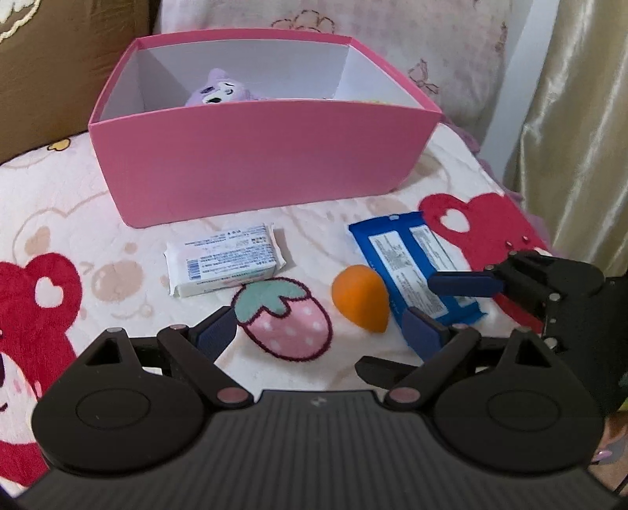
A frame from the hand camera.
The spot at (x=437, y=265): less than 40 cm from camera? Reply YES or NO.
YES
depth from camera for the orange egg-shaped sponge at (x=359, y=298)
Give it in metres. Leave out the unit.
0.200
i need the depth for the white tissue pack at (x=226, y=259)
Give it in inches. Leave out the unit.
8.0
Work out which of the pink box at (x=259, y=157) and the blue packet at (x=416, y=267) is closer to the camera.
pink box
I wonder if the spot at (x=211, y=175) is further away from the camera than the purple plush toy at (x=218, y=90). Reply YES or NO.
NO
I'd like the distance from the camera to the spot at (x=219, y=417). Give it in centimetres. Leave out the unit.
5.1
